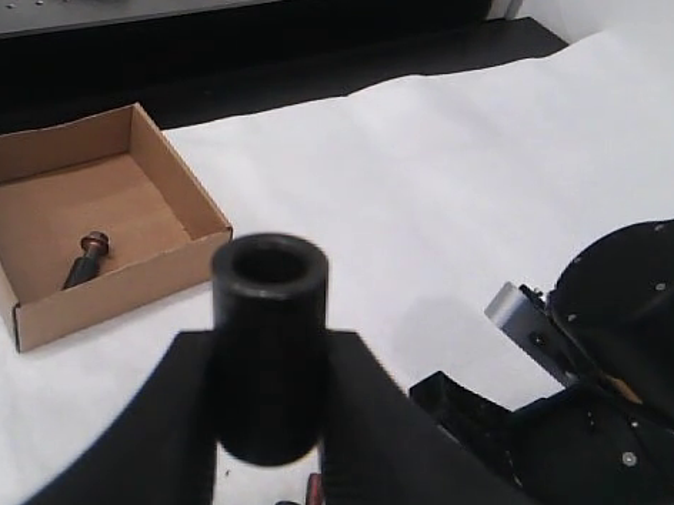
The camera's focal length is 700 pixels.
### Wider than 0.7 centimeters? I mean the upright sleeve.
yep

### Roughly how long would you say the upright sleeve is?
around 3.7 centimeters

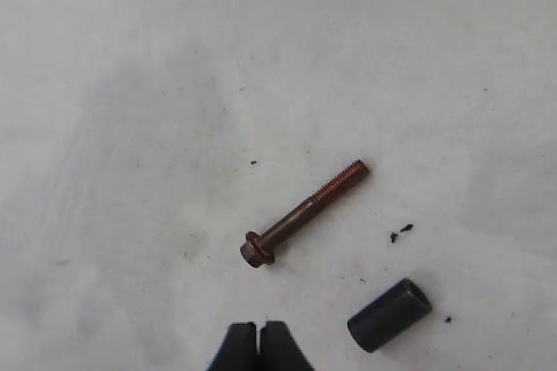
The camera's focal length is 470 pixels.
### Roughly how long would you say the sleeve is?
around 3.5 centimeters

